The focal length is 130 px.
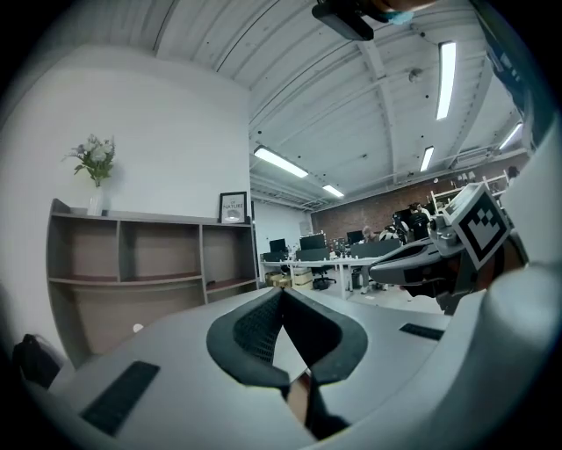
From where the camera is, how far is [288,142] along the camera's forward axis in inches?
88.21

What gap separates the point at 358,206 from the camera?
4.822 metres

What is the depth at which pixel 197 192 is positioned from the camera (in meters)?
0.652

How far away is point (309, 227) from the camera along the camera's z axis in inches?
225.26

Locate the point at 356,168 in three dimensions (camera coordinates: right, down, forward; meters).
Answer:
(2.129, -1.561, 3.188)

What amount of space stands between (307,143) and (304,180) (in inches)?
57.60

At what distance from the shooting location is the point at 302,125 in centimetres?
184.7

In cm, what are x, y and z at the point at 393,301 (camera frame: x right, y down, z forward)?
(196.1, 130.1, 164.9)

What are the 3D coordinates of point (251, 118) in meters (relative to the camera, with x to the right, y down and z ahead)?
(-0.404, -1.588, 1.638)

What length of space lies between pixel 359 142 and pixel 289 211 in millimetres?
3632

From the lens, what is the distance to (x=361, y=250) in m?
2.100

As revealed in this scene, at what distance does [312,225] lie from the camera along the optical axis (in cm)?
593.3

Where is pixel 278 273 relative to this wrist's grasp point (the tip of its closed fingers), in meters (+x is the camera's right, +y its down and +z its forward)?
(-0.008, 1.425, 3.748)

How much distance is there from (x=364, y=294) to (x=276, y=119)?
3549 mm

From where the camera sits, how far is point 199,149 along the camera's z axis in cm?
68.6

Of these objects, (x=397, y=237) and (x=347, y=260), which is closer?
(x=397, y=237)

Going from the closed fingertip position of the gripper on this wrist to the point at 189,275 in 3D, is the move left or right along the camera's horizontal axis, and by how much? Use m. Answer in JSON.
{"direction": "left", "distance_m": 0.386}

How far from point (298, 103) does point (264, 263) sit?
381.6cm

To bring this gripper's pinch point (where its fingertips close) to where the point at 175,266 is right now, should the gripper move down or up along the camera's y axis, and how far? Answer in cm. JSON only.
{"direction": "down", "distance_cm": 14.3}

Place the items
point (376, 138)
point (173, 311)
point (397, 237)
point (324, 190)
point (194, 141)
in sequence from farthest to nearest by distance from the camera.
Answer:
point (324, 190) > point (376, 138) > point (397, 237) > point (194, 141) > point (173, 311)

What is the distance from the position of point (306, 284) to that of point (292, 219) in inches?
116.79

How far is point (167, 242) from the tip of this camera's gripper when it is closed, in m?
0.661

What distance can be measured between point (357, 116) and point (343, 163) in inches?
57.77

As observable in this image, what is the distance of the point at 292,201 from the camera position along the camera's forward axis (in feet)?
16.956

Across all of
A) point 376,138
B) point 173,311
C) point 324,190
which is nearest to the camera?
point 173,311

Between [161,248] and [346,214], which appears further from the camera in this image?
[346,214]

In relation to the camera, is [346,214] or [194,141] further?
[346,214]
